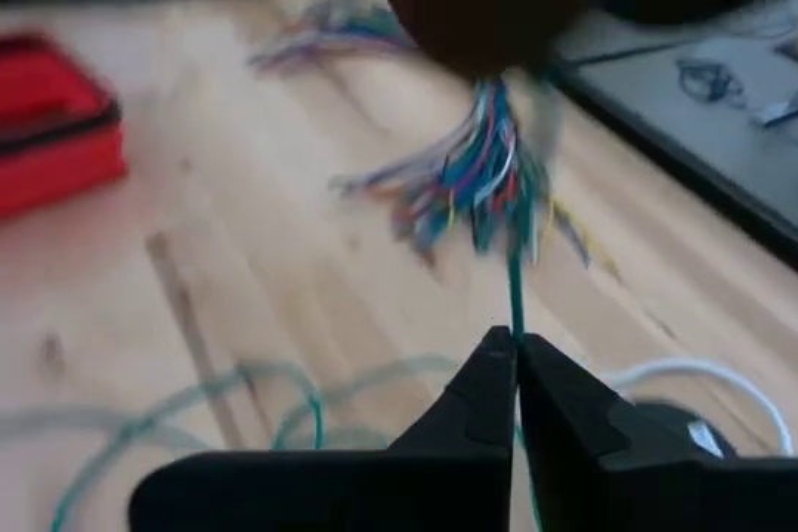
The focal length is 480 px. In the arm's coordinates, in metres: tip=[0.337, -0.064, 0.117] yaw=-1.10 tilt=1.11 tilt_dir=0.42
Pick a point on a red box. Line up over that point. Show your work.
Red box: pixel (53, 93)
Where the gripper would land: (468, 515)
Offset right in the image ≈ -0.283 m
Offset up in the image ≈ 0.240 m
Image right, in the arm's axes = (cos(yaw), sin(yaw)) = (cos(-1.10), sin(-1.10)) = (0.454, -0.891)
Image up, in the arm's axes = (-sin(yaw), cos(yaw)) = (0.891, 0.454)
Move = offset right × image right + offset up × image up = -0.283 × (0.454, -0.891) + 0.240 × (0.891, 0.454) = (0.085, 0.361) m
Target = tip + move = (0.337, -0.064) + (0.085, 0.361) = (0.422, 0.297) m
Distance to move = √(0.085² + 0.361²) = 0.371 m
Already lined up (within 0.02 m)? 0.371 ≥ 0.02, so no
